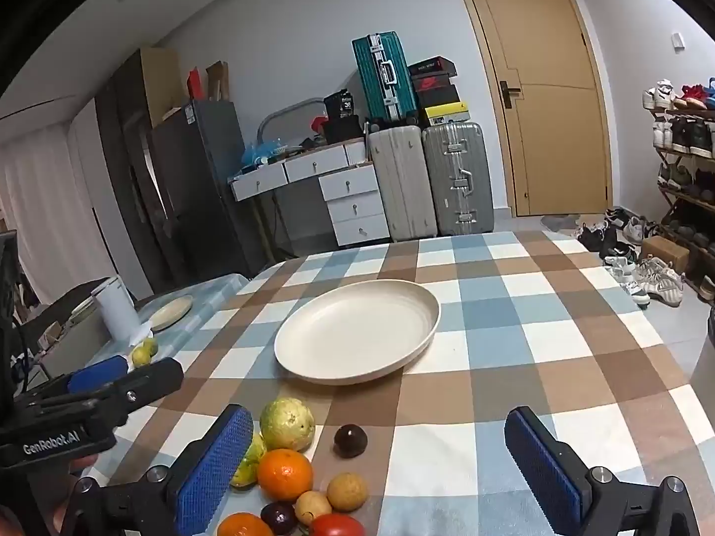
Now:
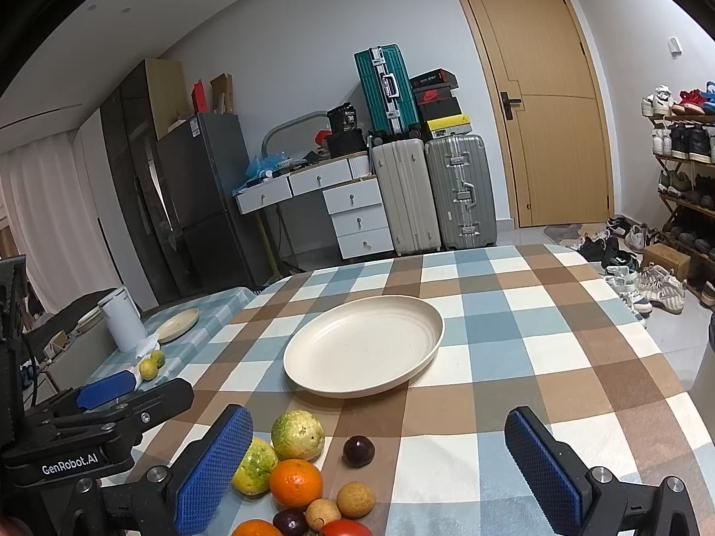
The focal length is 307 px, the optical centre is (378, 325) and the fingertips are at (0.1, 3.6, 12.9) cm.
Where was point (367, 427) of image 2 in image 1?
[359, 415]
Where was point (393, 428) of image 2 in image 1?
[386, 416]
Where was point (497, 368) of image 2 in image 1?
[495, 355]
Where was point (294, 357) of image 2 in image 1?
[285, 343]
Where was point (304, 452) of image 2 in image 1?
[293, 441]
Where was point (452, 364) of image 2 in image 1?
[449, 350]
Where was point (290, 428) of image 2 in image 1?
[279, 416]
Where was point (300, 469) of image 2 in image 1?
[290, 459]
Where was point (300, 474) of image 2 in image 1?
[290, 465]
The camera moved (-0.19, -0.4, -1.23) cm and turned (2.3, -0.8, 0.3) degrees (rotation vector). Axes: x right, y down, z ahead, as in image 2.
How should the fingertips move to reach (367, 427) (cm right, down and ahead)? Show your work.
In image 1: (359, 415)
Lens distortion: small
Without the rotation = (359, 415) rotated by (-2.3, 0.8, -0.3) degrees = (364, 429)
Shift in x = 364 − 367 = -3 px, too small to triangulate
Estimated depth ≈ 27.7 cm
Right of the camera ≈ -1.1 cm
Down from the camera ≈ 9.6 cm
From the fingertips = (right, down, depth) − fingertips = (-1.1, 9.6, 27.7) − (0.1, 3.6, 12.9) = (-1.2, 6.0, 14.8) cm
Would the fingertips close on that exact spot? no
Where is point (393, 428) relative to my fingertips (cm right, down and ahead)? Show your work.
In image 1: (386, 416)
Lens distortion: small
Without the rotation = (386, 416) rotated by (-2.3, 0.8, -0.3) degrees = (391, 430)
Shift in x = 391 − 393 = -2 px, too small to triangulate
Estimated depth ≈ 26.9 cm
Right of the camera ≈ 1.3 cm
Down from the camera ≈ 9.4 cm
From the fingertips = (right, down, depth) − fingertips = (1.3, 9.4, 26.9) − (0.1, 3.6, 12.9) = (1.2, 5.8, 14.0) cm
Would the fingertips close on that exact spot? no
